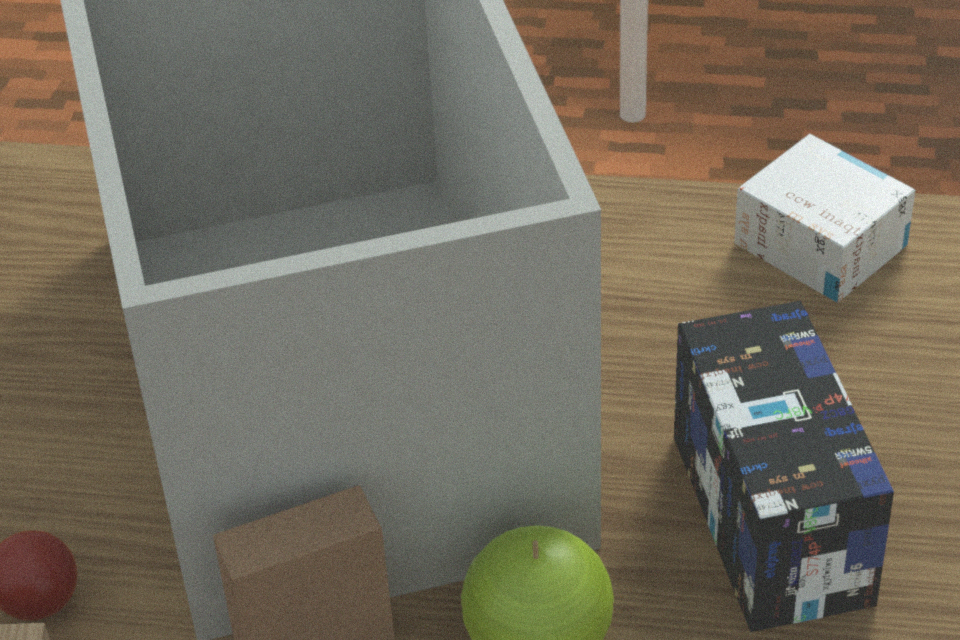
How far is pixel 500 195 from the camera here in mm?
1018

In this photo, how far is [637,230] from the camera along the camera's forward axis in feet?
3.852

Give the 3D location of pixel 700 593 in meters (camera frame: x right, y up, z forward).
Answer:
(0.106, -0.131, 0.987)

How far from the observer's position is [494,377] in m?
0.907

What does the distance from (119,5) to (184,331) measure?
292mm

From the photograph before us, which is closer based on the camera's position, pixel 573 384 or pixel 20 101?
pixel 573 384

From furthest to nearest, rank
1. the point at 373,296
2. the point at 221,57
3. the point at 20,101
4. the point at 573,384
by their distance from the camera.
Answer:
1. the point at 20,101
2. the point at 221,57
3. the point at 573,384
4. the point at 373,296

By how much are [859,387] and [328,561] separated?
1.072 ft

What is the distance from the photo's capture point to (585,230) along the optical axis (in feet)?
2.826

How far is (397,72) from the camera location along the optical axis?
45.14 inches

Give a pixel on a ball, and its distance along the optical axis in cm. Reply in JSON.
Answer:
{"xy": [35, 575], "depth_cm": 96.3}

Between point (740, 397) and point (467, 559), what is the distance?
0.152m

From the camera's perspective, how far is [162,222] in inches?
46.29

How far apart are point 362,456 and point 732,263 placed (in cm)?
31.5

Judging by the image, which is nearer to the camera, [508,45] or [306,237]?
[508,45]

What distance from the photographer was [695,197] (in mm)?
1193

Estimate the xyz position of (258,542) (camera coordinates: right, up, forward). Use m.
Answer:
(-0.096, -0.097, 0.897)

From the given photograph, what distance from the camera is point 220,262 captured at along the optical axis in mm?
1165
